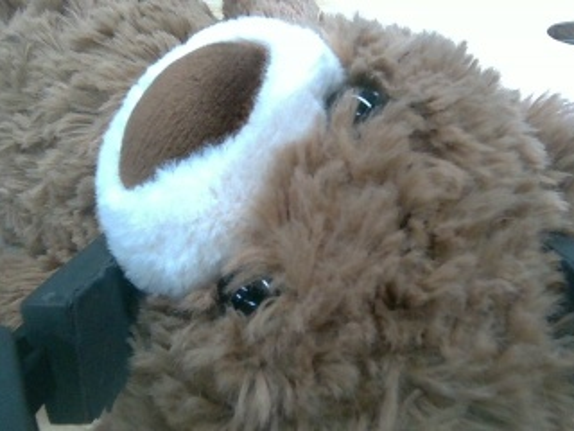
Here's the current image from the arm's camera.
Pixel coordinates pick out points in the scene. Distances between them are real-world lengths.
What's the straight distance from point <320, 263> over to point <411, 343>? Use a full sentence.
Between point <320, 263> and point <411, 343>, the distance is 0.021m.

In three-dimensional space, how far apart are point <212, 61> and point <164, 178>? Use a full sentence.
The actual distance between point <212, 61> and point <164, 178> is close to 0.027m.

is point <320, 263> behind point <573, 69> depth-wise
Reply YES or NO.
NO

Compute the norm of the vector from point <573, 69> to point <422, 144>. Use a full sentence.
distance from point <573, 69> to point <422, 144> is roughly 0.281m

